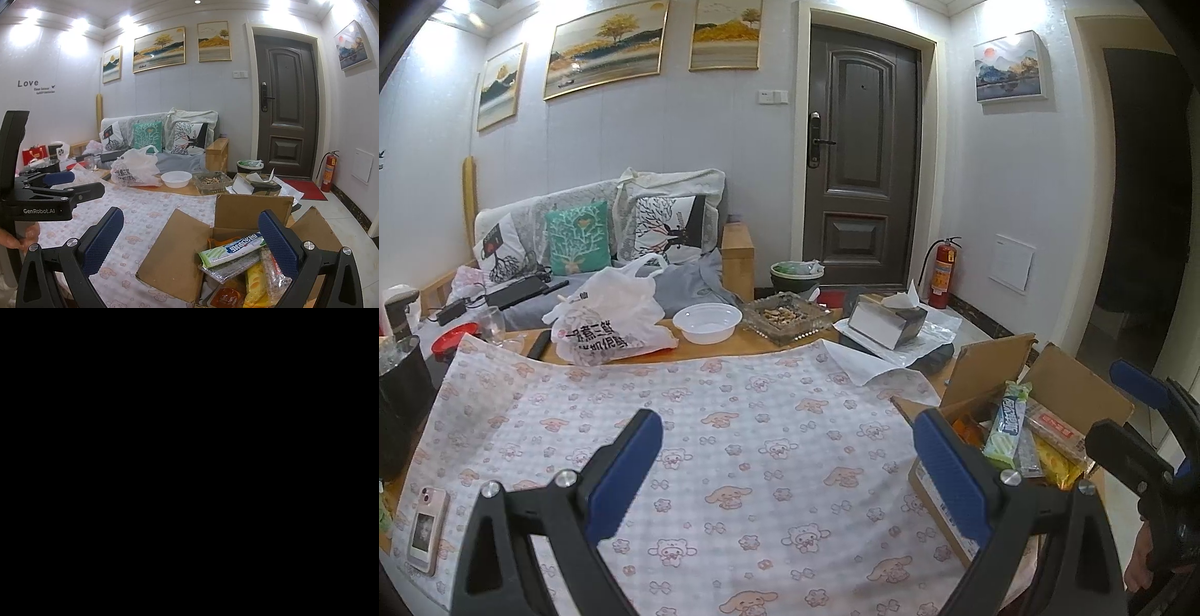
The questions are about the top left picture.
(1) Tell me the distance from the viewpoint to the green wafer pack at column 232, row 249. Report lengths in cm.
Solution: 18.1 centimeters.
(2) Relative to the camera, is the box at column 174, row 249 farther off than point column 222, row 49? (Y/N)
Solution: N.
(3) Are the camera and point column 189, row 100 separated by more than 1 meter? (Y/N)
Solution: Y.
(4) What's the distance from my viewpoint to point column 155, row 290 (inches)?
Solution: 8.6 inches.
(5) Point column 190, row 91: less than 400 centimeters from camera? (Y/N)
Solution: Y.
